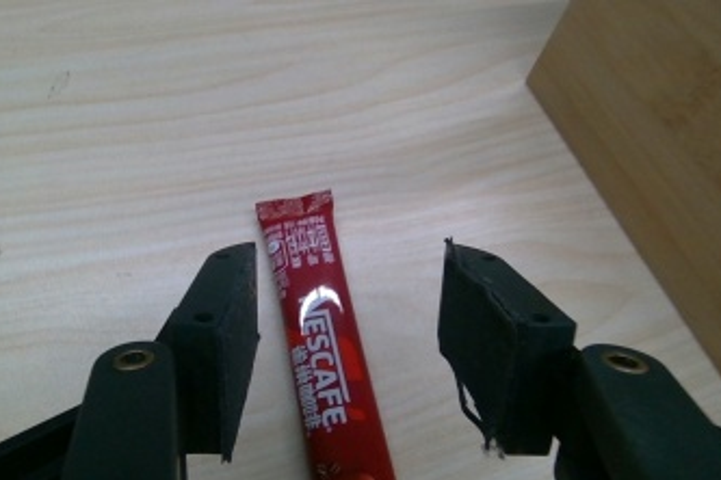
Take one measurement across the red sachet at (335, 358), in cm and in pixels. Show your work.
Actual size ≈ 2.1 cm
Opposite edges: (293, 368), (363, 353)
Size in the image = sqrt((363 - 293)^2 + (368 - 353)^2) = 72 px
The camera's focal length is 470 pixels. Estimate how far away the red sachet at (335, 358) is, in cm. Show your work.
Depth = focal length * actual size / size in the image = 470 * 2.1 / 72 = 13.7 cm
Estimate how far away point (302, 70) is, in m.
0.21
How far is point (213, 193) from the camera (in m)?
0.17
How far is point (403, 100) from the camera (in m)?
0.20
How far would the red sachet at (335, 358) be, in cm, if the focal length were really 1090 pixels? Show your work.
Depth = focal length * actual size / size in the image = 1090 * 2.1 / 72 = 31.8 cm
